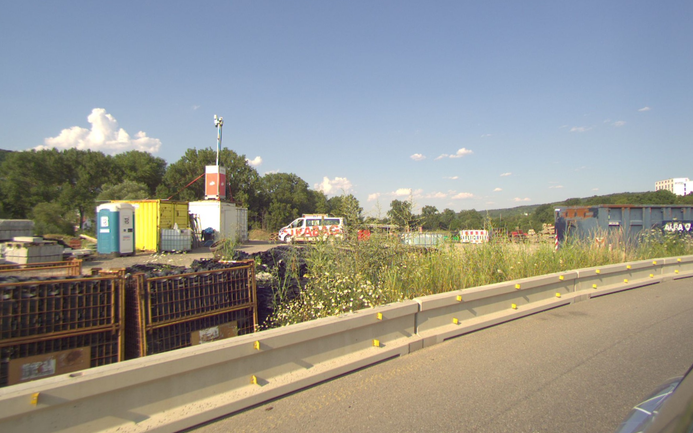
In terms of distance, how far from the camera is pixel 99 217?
16.7 m

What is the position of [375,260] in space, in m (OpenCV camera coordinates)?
(0.37, 0.56, 5.24)

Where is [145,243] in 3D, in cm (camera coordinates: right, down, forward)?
(-1014, 129, 1943)

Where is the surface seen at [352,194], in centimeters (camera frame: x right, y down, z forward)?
(8, -31, 574)

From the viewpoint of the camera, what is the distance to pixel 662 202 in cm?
1607

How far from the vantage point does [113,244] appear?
16.4 m

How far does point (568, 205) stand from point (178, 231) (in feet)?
58.9

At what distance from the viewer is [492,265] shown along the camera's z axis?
6.67m

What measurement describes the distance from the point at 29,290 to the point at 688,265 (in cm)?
1548

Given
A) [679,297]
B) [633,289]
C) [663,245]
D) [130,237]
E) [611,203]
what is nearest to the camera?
[679,297]

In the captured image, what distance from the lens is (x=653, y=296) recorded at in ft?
23.6

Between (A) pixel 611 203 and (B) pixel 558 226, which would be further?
(B) pixel 558 226

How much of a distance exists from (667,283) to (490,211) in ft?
13.6

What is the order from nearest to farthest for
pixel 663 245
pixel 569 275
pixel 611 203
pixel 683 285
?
pixel 569 275
pixel 683 285
pixel 663 245
pixel 611 203

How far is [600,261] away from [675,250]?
182 inches

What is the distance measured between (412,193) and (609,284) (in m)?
4.94

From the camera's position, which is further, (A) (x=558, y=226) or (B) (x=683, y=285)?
(A) (x=558, y=226)

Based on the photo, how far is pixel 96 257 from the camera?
1624cm

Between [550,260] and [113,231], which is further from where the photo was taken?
[113,231]

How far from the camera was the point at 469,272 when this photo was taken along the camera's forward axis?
7001 millimetres

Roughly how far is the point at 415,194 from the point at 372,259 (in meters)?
1.02

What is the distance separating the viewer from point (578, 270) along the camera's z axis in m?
6.74

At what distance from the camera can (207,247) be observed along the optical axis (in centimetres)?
2249
